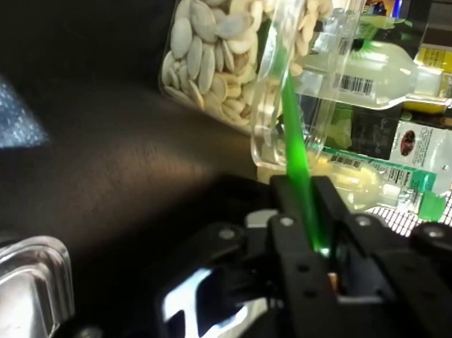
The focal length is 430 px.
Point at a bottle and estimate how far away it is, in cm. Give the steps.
Position in the image: (383, 81)
Opposite edges: (392, 106), (401, 48)
Size in pixels = √((401 − 392)² + (106 − 48)²) = 59 px
True size ≈ 4.1 cm
Distance = focal length × true size / size in pixels = 430 × 4.1 / 59 = 29.9 cm
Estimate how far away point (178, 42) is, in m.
0.208
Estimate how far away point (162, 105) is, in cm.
22.6
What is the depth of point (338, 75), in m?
0.299
